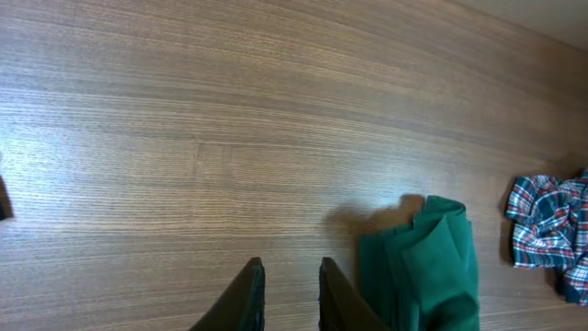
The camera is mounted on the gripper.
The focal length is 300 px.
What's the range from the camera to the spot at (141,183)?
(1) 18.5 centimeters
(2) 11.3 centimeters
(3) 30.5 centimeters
(3)
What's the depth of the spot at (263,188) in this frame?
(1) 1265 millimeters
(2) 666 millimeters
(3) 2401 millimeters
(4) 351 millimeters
(4)
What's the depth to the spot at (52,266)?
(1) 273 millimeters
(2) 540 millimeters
(1)
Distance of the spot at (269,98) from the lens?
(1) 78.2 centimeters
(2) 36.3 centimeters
(2)
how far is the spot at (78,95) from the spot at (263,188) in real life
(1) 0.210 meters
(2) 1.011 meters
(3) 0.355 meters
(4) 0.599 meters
(1)
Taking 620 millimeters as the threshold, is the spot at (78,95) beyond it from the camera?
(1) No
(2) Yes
(1)
